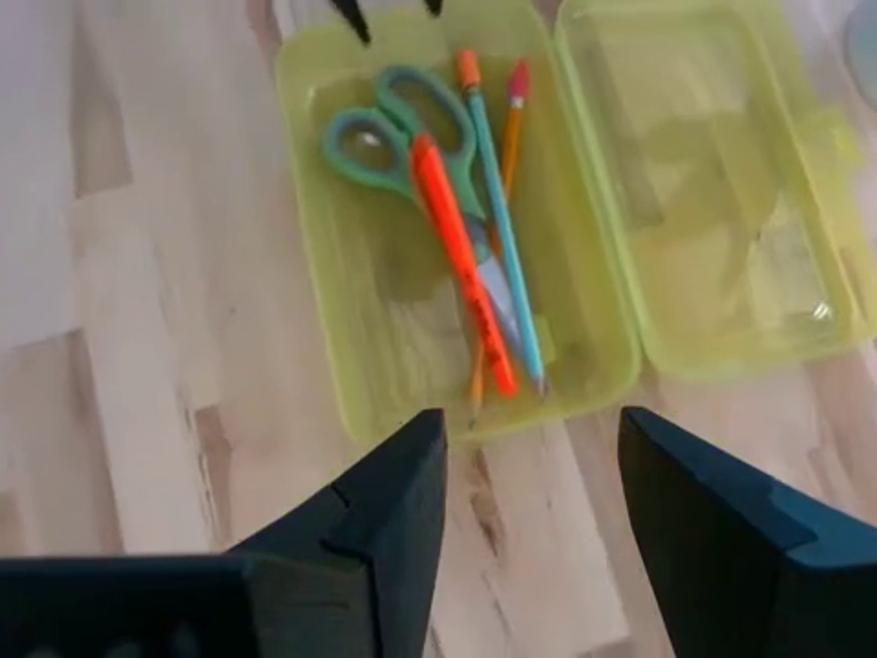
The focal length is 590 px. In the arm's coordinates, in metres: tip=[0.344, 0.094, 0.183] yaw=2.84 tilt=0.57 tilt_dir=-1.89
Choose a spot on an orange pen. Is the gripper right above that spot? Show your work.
Orange pen: pixel (432, 180)
Going straight down, the gripper lands at: (502, 449)
Error right in the image ≈ -0.036 m
Error up in the image ≈ 0.131 m
Image right, in the arm's axes = (cos(yaw), sin(yaw)) = (cos(2.84), sin(2.84)) = (-0.955, 0.297)
Image up, in the arm's axes = (-sin(yaw), cos(yaw)) = (-0.297, -0.955)
Move = error right * image right + error up * image up = -0.036 * (-0.955, 0.297) + 0.131 * (-0.297, -0.955) = (-0.005, -0.136) m
Target = tip + move = (0.344, 0.094) + (-0.005, -0.136) = (0.339, -0.042) m
Length of the move = sqrt((-0.005)^2 + (-0.136)^2) = 0.136 m
Lined up (within 0.02 m)? 0.136 >= 0.02, so no
